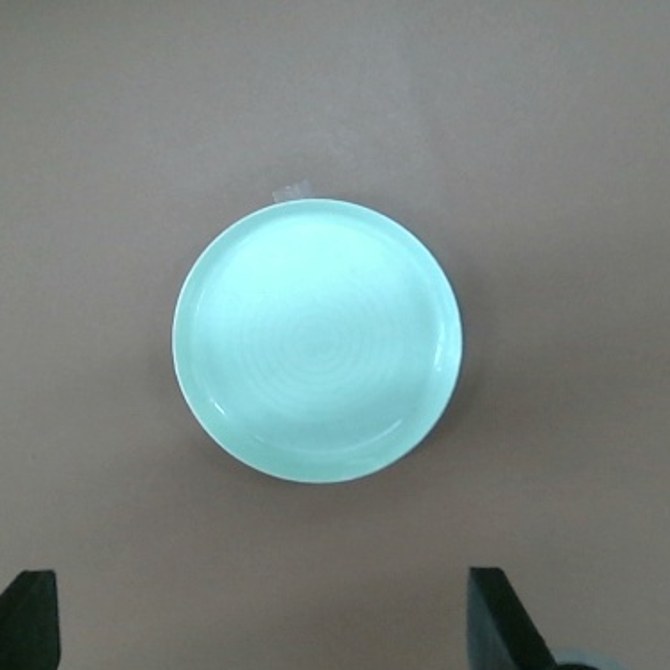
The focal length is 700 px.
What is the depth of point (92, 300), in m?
0.462
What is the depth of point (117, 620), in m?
0.499
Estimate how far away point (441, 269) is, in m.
0.437
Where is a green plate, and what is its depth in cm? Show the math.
Location: (319, 343)
Edges: (172, 340), (461, 340)
Apparent span = 461 - 172 = 289 px
True span ~ 18.6 cm
Depth = focal length * true span / apparent span = 700 * 18.6 / 289 = 45.1 cm
